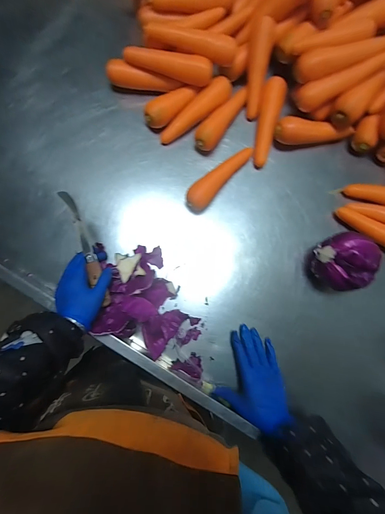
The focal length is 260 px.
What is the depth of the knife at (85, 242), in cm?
44.6
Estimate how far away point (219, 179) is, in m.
0.52
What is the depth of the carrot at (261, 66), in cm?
53.6
